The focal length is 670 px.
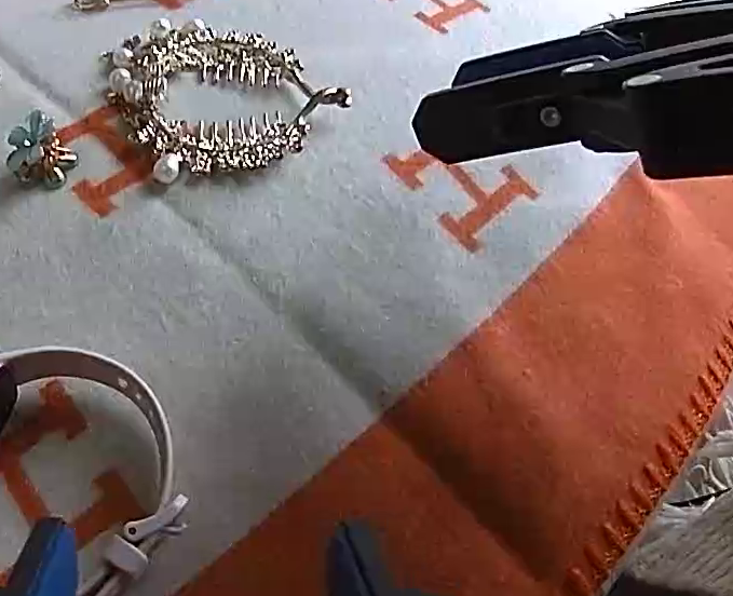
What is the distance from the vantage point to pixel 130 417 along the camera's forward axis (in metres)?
0.157

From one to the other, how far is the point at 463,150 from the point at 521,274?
0.203ft

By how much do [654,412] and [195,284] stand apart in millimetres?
151

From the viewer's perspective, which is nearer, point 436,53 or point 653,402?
point 653,402

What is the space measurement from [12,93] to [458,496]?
195 mm

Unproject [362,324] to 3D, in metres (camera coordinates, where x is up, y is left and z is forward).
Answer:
(-0.007, 0.001, 0.189)

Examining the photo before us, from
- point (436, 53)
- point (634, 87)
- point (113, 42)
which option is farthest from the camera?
point (436, 53)

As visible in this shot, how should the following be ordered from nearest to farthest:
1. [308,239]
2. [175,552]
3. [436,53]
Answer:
[175,552] < [308,239] < [436,53]

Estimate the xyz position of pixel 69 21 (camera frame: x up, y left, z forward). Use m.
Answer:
(0.113, 0.110, 0.227)

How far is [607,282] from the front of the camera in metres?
0.227

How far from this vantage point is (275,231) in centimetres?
19.8

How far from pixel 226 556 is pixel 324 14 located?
216 millimetres

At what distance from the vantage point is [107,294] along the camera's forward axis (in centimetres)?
17.2

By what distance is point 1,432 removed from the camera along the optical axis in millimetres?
145

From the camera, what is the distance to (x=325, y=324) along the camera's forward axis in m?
0.186

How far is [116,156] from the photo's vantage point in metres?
0.197

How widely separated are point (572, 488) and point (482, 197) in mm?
102

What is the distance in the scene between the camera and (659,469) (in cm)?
19.3

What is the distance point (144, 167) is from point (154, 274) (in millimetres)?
41

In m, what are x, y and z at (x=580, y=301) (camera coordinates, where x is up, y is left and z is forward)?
(0.000, -0.073, 0.218)

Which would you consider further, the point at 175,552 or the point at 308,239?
the point at 308,239

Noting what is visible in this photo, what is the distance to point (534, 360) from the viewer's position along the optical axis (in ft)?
0.658
